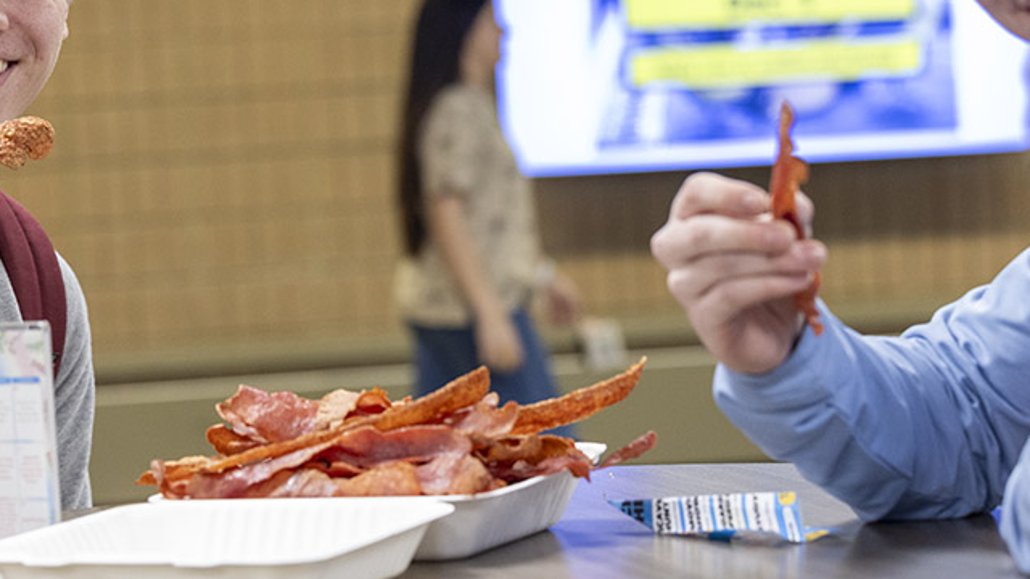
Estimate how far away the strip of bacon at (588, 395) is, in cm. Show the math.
Endpoints: (510, 430), (639, 378)
True size ≈ 11.2 cm
Size in the image = √((639 − 510)² + (430 − 378)²) = 139 px
Focal length ≈ 1740 px
Distance from the camera = focal length × true size / size in the image = 1740 × 11.2 / 139 = 140.2 cm
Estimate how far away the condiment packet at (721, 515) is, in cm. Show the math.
Endpoints: (617, 508), (801, 518)
True size ≈ 14.3 cm
Size in the image = √((801 − 617)² + (518 − 508)²) = 184 px
Distance from the camera = focal length × true size / size in the image = 1740 × 14.3 / 184 = 135.2 cm
